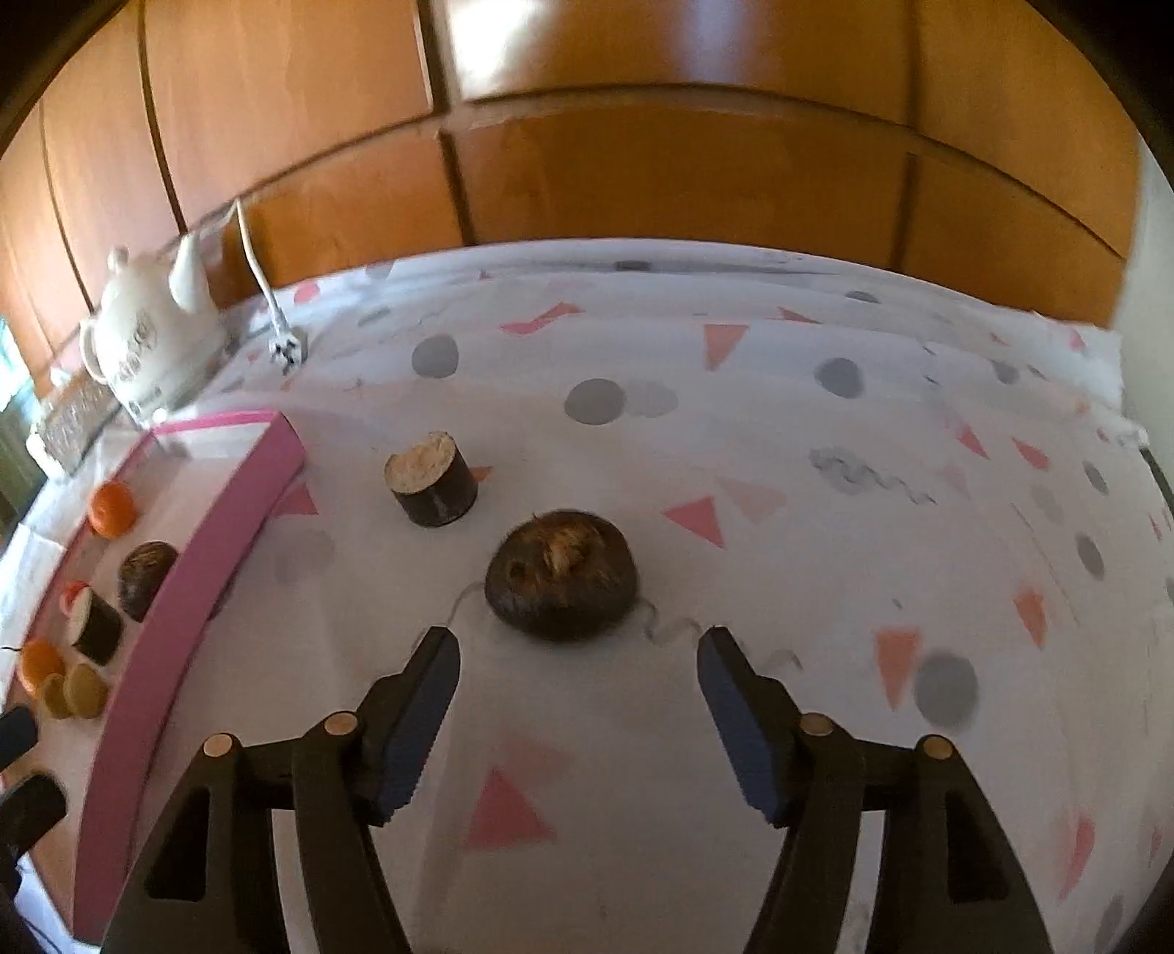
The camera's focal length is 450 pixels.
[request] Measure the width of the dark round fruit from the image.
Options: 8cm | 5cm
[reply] 5cm
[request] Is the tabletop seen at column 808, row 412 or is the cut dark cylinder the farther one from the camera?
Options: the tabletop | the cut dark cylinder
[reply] the tabletop
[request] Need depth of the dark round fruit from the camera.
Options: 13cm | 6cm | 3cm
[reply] 13cm
